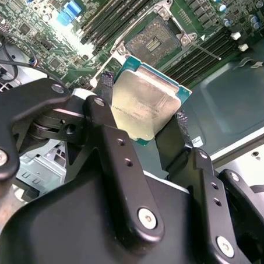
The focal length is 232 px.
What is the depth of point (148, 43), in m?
0.31
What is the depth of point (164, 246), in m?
0.07
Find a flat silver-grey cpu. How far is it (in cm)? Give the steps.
Location: (143, 103)
Opposite edges: (113, 85), (169, 120)
Span in pixels = sqrt((169 - 113)**2 + (120 - 85)**2) = 66 px
Physical span ~ 4.3 cm
Depth = focal length * physical span / span in pixels = 232 * 4.3 / 66 = 15.1 cm
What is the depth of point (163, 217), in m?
0.07
